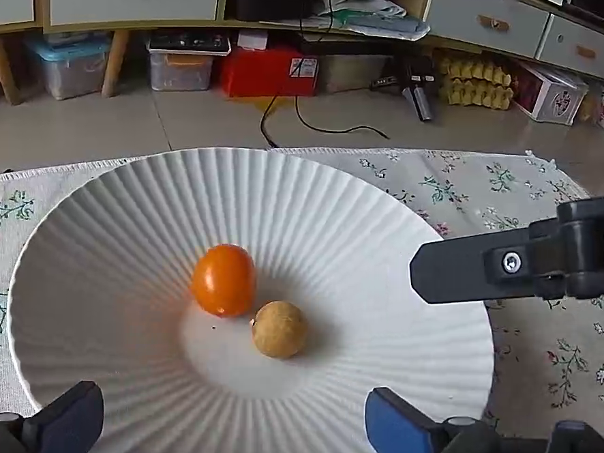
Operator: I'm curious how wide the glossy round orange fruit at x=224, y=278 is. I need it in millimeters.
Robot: 29
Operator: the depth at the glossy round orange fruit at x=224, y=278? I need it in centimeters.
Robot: 22.8
